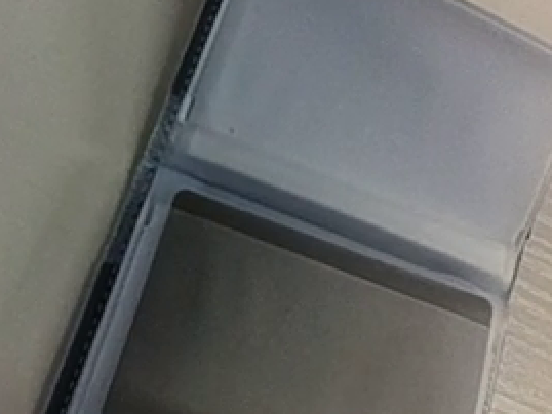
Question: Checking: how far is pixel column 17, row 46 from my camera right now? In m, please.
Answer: roughly 0.159 m

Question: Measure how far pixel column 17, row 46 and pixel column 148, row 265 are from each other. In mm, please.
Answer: roughly 64 mm

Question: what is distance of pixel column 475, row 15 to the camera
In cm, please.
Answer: roughly 16.6 cm

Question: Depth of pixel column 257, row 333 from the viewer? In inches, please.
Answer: roughly 5.9 in

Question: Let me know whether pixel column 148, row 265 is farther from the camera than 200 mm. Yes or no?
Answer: no

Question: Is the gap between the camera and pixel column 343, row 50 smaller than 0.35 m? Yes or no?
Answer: yes

